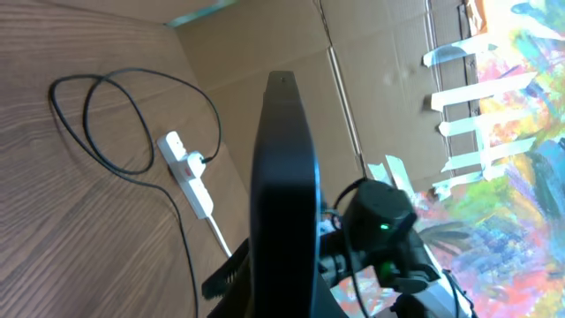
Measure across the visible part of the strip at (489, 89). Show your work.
True span ≈ 32.5 cm
Edges: (431, 103), (531, 80)
Span in the image = sqrt((531 - 431)^2 + (103 - 80)^2) = 103 px
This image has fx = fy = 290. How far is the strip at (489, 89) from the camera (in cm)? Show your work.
Depth = focal length * true span / span in the image = 290 * 32.5 / 103 = 91.5 cm
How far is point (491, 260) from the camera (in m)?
1.21
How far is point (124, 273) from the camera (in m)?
0.40
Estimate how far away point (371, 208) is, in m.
0.29
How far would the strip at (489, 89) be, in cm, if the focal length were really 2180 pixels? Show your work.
Depth = focal length * true span / span in the image = 2180 * 32.5 / 103 = 687.9 cm
